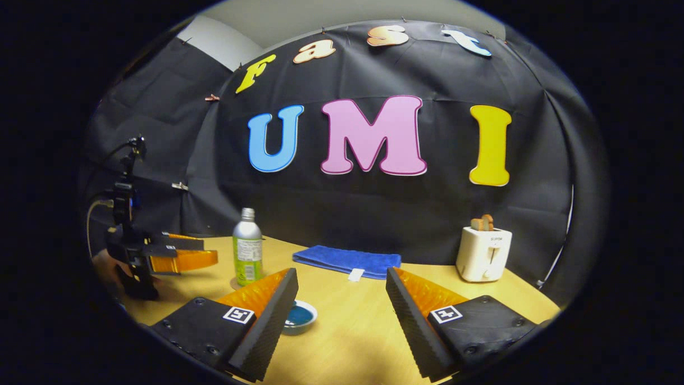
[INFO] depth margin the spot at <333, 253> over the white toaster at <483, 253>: 32.8cm
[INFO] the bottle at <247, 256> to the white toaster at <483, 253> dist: 55.2cm
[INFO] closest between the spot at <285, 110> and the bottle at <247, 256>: the bottle at <247, 256>
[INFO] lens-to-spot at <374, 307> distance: 30.7cm
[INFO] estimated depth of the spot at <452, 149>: 48.8cm
